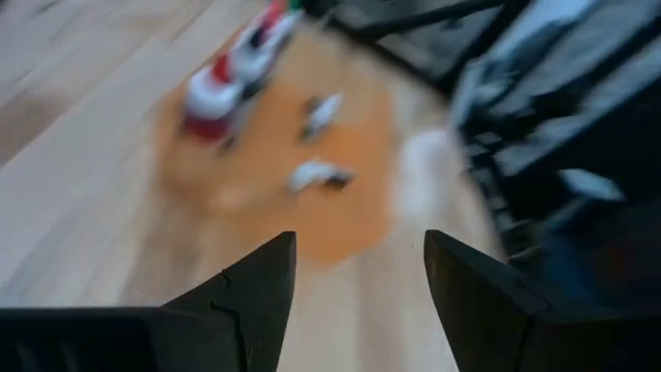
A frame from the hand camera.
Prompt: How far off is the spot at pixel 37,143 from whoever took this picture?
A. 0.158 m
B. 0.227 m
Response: B

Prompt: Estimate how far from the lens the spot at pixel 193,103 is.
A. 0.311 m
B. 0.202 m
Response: B

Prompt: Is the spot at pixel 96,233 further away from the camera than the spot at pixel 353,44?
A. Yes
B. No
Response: B

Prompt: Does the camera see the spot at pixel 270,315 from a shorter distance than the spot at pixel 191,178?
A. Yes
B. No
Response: A

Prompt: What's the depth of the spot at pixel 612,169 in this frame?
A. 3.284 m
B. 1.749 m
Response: B

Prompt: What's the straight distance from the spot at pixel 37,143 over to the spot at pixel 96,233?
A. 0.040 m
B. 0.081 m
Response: B

